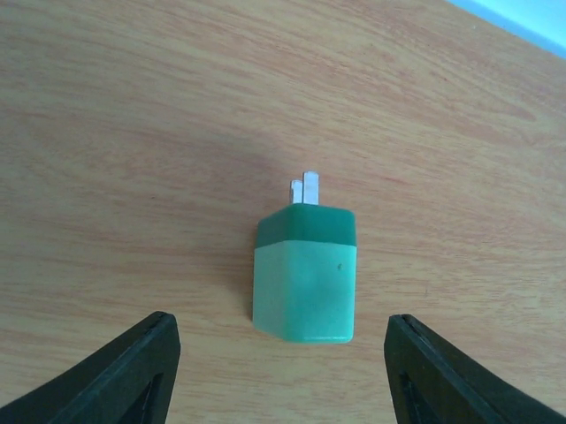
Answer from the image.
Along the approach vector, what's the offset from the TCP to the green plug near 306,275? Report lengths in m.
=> 0.018 m from the fingertips.
